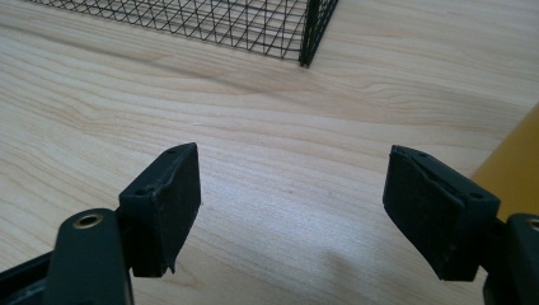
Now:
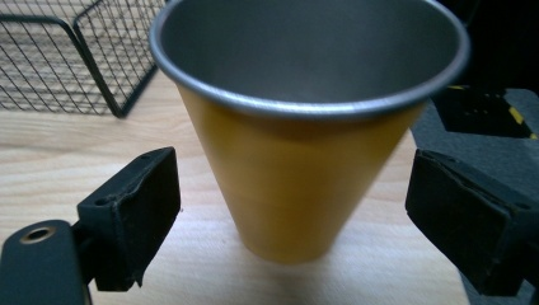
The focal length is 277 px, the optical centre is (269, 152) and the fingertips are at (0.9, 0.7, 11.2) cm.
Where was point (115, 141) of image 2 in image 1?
[303, 90]
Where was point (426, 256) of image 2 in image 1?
out of view
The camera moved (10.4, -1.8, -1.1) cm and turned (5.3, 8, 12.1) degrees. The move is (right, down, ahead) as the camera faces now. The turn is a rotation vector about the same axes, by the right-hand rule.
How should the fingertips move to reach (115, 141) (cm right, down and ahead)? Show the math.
Match in image 1: (303, 90)
Lens distortion: small
Corrected for the turn = (303, 90) rotated by (-5.3, -8, -12.1) degrees = (253, 115)
Disparity in x = 253 − 115 = 138 px
Pixels from centre = 253 − 269 = -16 px
Depth = (focal length × move right − pixels from centre × move ahead) / disparity = (277 × 10.4 − (-16) × (-1.1)) / 138 = (2880.8 − 17.6) / 138 = 2863.2 / 138 = 20.7 cm
Right of the camera = (x − centre x) × depth / focal length = (115 − 269) × 20.7 / 277 = -11.5 cm
Down from the camera = (y − centre y) × depth / focal length = (141 − 152) × 20.7 / 277 = -0.8 cm
Offset = (right, down, depth) − fingertips = (-11.5, -0.8, 20.7) − (0.9, 0.7, 11.2) = (-12.4, -1.5, 9.5) cm
Between the fingers? no
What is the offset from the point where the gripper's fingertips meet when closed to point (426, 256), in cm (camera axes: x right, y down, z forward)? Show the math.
Match in image 1: out of view, so can't triangulate
Depth by eye ≈ 14.4 cm
Right of the camera ≈ 8.3 cm
Down from the camera ≈ 5.5 cm
Offset = (right, down, depth) − fingertips = (8.3, 5.5, 14.4) − (0.9, 0.7, 11.2) = (7.4, 4.8, 3.2) cm
Between the fingers? no
